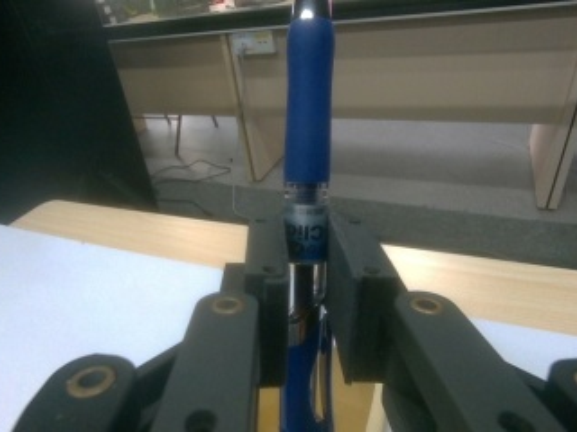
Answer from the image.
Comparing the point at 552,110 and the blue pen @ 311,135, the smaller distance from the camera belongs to the blue pen @ 311,135.
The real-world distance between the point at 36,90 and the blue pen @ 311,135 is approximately 1.2 m.
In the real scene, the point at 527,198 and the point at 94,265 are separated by 1.6 m, point to point.
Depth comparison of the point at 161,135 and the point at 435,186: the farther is the point at 161,135.
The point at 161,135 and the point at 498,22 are 2.0 m apart.
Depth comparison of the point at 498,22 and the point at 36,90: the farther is the point at 498,22.
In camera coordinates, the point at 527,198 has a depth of 1.6 m.
